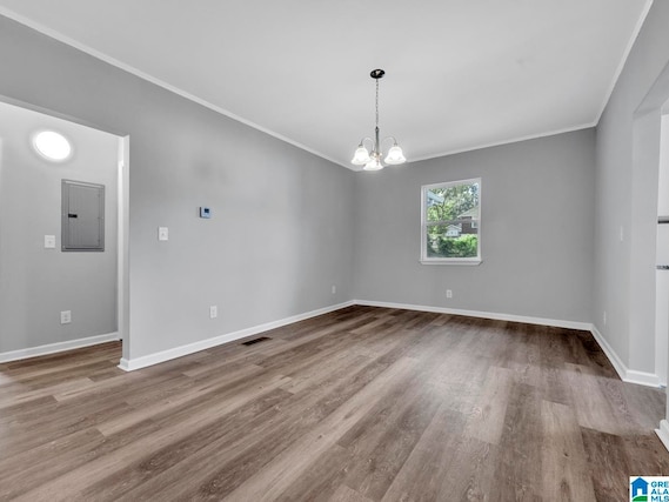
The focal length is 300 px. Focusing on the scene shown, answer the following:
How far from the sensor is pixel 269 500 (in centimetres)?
127

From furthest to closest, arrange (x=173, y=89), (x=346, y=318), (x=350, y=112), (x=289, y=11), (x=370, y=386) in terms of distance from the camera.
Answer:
(x=346, y=318)
(x=350, y=112)
(x=173, y=89)
(x=370, y=386)
(x=289, y=11)

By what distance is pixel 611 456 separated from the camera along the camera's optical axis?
5.28 feet

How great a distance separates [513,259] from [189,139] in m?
4.56

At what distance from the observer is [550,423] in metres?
1.91

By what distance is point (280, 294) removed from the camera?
4305 millimetres

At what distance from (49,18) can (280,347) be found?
3275mm

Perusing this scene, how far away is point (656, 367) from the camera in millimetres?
2452

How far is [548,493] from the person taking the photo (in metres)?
1.36

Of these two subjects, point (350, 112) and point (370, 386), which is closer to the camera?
point (370, 386)

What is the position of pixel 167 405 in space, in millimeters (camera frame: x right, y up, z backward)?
(-1152, -1057, -2033)

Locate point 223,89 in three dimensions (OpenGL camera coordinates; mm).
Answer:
(-1118, 1617, -2999)

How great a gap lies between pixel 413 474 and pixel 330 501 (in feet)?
1.39

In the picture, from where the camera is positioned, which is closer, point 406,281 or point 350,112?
point 350,112

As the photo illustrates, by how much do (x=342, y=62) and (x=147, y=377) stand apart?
3.12 m

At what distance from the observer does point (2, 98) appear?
6.44ft

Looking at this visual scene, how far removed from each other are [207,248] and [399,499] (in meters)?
2.80

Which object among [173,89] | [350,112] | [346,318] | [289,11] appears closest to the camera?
[289,11]

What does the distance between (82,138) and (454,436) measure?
4.39 meters

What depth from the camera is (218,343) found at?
132 inches

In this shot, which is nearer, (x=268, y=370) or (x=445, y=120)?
(x=268, y=370)

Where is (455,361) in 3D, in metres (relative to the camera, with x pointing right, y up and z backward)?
(1.14, -1.05, -2.95)

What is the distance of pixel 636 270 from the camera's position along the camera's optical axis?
2471 millimetres
